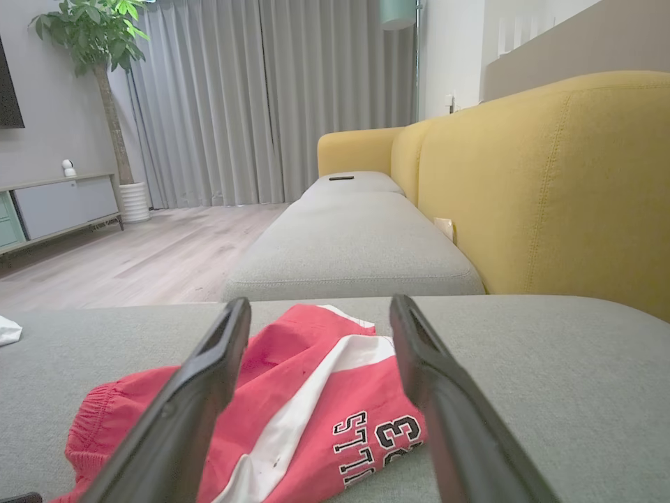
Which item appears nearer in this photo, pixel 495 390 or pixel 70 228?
pixel 495 390

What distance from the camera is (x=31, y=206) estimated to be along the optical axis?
2075 millimetres

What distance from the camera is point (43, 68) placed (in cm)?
262.9

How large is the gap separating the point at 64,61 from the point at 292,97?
2.041m

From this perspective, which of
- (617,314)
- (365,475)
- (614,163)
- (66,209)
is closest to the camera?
(365,475)

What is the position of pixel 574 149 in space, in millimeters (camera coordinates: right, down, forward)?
(366, -156, 551)

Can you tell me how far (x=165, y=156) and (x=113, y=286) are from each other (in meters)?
2.726

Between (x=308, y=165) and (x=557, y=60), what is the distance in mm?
2994

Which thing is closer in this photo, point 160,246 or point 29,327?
point 29,327

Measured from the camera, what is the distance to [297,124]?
3769mm

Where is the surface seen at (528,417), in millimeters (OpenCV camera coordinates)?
(152, 130, 265)

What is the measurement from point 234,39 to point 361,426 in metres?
4.141

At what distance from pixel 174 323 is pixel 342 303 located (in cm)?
23.1

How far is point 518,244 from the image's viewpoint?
636 mm

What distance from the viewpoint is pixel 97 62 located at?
2.945m

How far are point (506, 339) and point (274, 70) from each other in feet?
12.695

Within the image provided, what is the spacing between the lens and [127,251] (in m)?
2.312

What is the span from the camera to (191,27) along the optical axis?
353.0cm

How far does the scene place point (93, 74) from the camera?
3.170m

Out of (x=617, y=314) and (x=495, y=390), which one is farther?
(x=617, y=314)

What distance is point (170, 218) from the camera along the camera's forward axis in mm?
3423

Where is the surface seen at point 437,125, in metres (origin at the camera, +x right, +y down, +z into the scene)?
(0.414, -0.510, 1.462)

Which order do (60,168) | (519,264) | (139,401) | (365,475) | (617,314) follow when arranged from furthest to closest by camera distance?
1. (60,168)
2. (519,264)
3. (617,314)
4. (139,401)
5. (365,475)
